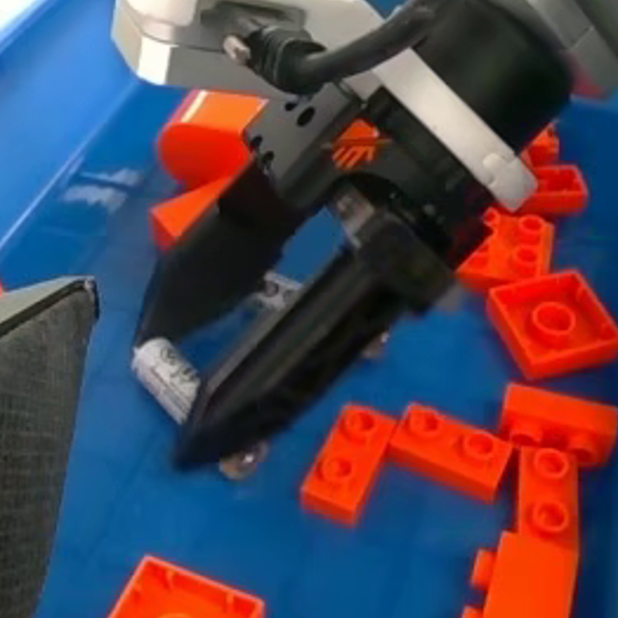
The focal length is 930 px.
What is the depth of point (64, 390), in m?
0.090
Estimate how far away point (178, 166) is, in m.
0.313
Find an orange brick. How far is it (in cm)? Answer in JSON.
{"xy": [340, 482], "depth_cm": 22.8}
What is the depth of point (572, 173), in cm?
31.6
